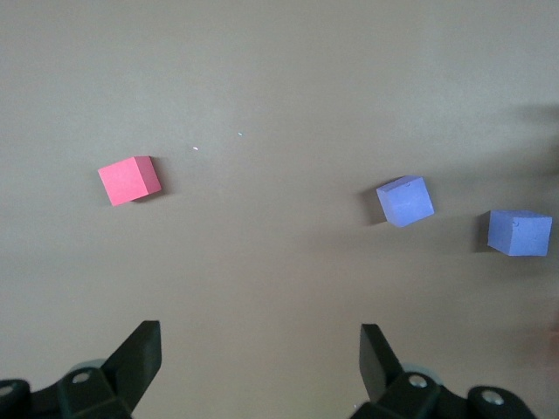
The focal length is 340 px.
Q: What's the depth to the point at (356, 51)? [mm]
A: 531
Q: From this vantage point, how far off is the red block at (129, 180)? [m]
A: 0.505
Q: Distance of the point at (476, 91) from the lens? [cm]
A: 54.2
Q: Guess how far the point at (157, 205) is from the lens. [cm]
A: 57.2
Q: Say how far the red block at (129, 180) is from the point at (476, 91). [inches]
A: 22.2
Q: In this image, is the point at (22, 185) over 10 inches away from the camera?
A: Yep.
